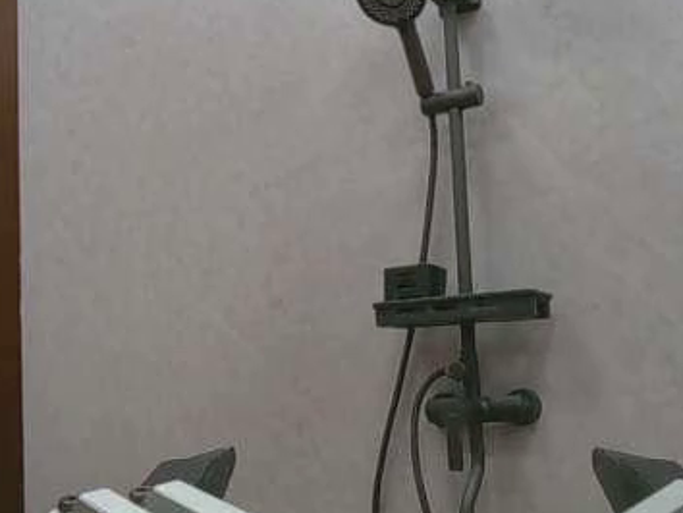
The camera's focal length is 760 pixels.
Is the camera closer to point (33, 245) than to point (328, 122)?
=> No
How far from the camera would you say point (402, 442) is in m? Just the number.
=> 1.34
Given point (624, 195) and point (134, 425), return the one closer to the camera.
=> point (624, 195)
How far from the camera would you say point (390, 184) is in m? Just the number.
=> 1.41
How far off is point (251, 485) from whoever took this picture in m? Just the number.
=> 1.50
